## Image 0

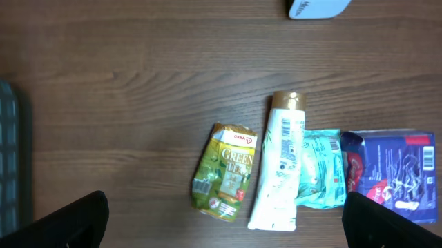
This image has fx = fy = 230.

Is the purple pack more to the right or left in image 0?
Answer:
Right.
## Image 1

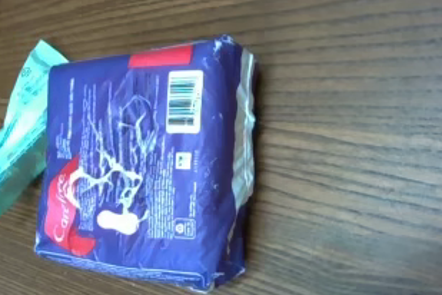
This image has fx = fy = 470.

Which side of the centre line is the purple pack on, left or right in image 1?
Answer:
Left.
